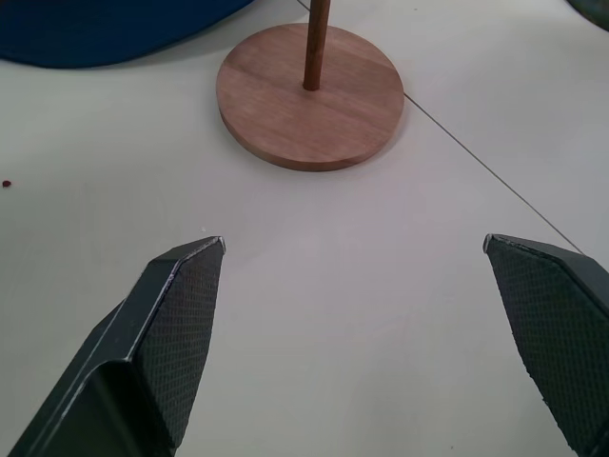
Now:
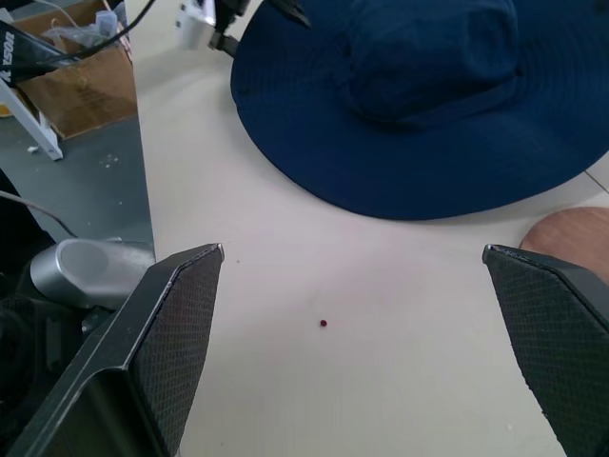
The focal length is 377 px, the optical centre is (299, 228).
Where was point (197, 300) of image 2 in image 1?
on the gripper
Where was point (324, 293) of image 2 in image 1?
[24, 168]
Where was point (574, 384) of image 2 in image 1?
on the gripper
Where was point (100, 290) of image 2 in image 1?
out of view
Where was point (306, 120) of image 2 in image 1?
out of view
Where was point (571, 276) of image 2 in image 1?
on the gripper
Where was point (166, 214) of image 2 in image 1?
out of view
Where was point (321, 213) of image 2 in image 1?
[17, 85]
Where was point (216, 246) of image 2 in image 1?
on the gripper
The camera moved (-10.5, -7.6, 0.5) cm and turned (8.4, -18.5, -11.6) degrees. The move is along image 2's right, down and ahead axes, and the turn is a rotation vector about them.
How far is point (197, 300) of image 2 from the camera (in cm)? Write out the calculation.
Match in image 1: it moves with the camera, so can't triangulate
Depth ≈ 8.2 cm
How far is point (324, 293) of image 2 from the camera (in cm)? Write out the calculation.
Match in image 1: (24, 168)
Lens distortion: small
Without the rotation = (24, 168) rotated by (-8.4, 18.5, 11.6) degrees = (191, 195)
Shift in x = 191 - 324 = -133 px
Pixels from centre = 191 - 299 = -108 px
Depth = (focal length * move right - pixels from centre * move ahead) / shift = (377 * (-10.5) - (-108) * 0.5) / (-133) = (-3958.5 - (-54)) / (-133) = -3904.5 / (-133) = 29.4 cm
